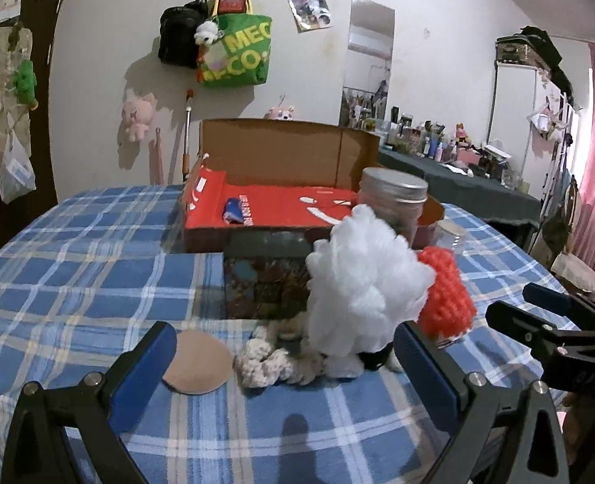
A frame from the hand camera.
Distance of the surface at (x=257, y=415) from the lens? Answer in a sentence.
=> That's 13.8 centimeters.
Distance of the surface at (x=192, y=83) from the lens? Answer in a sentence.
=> That's 109.6 centimeters.
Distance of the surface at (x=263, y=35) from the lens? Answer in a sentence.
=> That's 91.8 centimeters.
